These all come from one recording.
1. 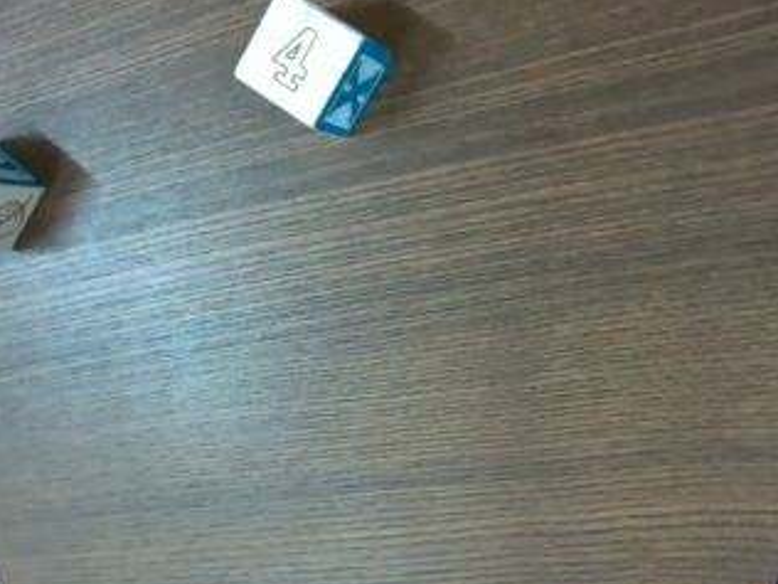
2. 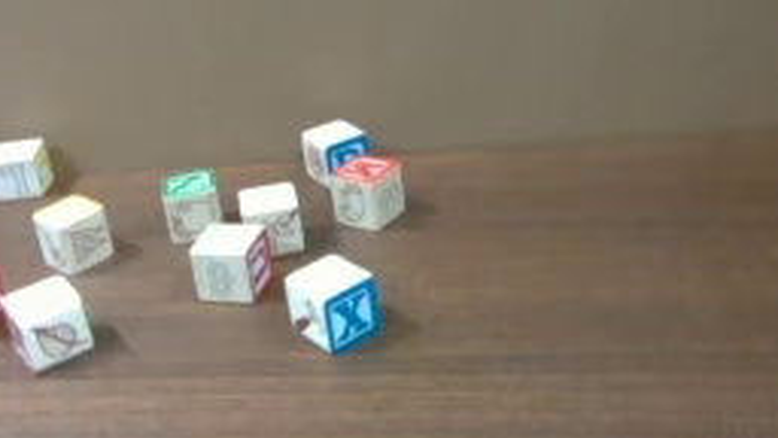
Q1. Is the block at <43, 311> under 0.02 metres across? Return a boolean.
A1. False

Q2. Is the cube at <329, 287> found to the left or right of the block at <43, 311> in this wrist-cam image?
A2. Right.

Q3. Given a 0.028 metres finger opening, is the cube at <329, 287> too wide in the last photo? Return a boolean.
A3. True

